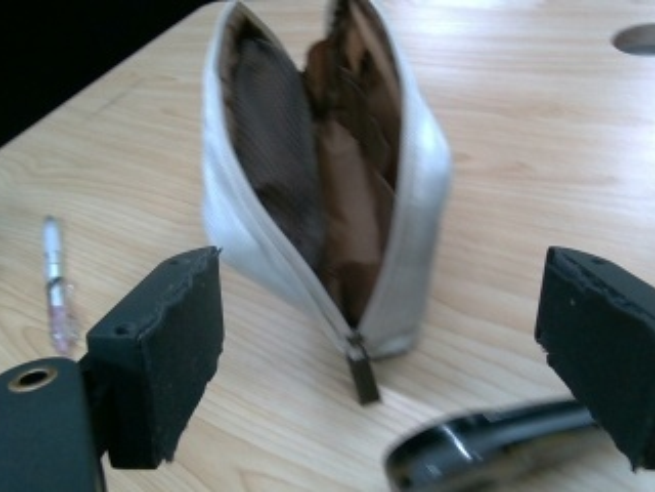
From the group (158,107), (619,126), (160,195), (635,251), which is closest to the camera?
(635,251)

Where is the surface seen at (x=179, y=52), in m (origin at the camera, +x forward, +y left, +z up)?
(0.536, 0.177, 0.231)

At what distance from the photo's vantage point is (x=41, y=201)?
0.39 metres

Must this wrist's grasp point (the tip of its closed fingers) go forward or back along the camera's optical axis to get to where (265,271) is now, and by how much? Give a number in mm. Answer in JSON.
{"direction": "forward", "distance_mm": 49}

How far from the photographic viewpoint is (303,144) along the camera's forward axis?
0.25 m

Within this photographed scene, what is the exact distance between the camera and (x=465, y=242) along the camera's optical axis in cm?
24.1

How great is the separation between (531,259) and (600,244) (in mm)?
35

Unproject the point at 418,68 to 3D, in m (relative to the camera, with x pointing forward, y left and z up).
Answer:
(0.375, -0.078, 0.151)

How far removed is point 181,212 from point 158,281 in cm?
25.5

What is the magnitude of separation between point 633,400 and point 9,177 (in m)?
0.51

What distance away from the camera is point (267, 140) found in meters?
0.22

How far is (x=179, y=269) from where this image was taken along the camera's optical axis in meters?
0.09

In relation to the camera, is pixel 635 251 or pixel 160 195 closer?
pixel 635 251

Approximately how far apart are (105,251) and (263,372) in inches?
6.59

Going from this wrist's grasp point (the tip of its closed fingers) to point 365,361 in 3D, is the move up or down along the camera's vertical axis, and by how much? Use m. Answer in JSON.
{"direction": "down", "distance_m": 0.044}

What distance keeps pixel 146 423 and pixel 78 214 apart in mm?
339

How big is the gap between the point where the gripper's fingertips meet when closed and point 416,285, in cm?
6.5

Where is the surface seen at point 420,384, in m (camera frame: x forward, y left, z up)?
(0.197, -0.042, -0.062)

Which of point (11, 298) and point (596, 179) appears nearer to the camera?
point (596, 179)

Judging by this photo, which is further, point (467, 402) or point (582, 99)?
point (582, 99)

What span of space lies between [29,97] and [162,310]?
873mm

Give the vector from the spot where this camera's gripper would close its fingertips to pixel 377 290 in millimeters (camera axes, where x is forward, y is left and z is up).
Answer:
(58, -7, -10)

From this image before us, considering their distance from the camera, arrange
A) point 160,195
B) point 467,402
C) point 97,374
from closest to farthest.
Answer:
point 97,374
point 467,402
point 160,195

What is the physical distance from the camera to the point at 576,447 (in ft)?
0.48

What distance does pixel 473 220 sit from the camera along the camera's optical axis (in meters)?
0.25

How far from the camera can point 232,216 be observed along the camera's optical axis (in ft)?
0.51

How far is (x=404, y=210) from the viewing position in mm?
150
